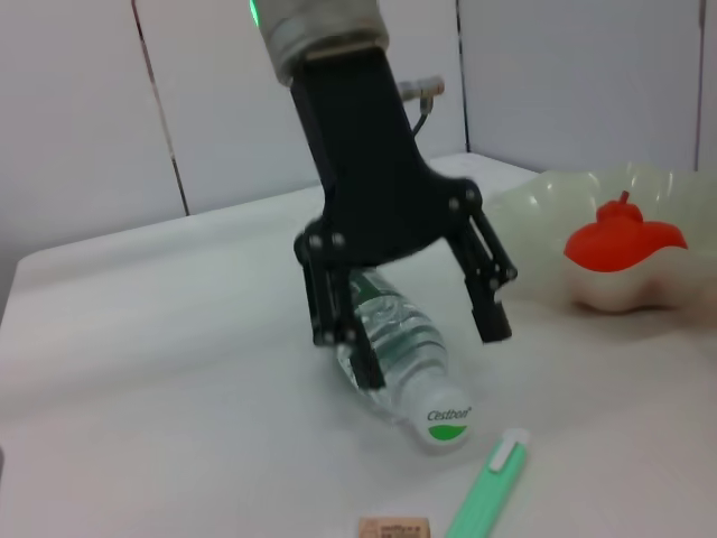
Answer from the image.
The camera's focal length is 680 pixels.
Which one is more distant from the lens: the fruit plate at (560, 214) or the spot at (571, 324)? The fruit plate at (560, 214) is deeper.
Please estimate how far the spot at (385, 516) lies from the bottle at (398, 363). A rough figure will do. Somewhere around 0.08 meters.
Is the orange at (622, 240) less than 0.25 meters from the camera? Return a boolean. false
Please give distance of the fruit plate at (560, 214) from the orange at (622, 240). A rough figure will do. roughly 0.12 meters
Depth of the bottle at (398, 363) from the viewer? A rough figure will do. Approximately 0.37 meters.
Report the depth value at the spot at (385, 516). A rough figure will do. Estimated at 0.33 meters.
